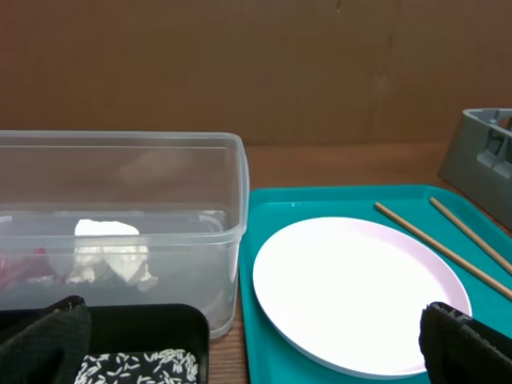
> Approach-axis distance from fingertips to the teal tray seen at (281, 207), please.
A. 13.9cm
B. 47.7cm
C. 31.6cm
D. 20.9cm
C.
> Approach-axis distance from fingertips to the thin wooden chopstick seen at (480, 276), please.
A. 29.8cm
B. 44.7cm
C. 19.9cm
C.
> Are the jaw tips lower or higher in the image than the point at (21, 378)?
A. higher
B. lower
A.
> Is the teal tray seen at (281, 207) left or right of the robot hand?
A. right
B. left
A.
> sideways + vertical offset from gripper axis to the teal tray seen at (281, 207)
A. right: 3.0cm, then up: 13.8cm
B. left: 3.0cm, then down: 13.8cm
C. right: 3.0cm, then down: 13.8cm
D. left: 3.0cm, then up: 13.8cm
C.
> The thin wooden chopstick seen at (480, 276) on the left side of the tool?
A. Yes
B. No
B.
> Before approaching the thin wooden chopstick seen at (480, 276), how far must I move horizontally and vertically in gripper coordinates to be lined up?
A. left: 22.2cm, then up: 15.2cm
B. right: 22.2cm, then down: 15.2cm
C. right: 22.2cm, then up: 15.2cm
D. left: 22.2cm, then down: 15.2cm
B.
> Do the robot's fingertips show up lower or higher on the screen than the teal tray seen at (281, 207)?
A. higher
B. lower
B.
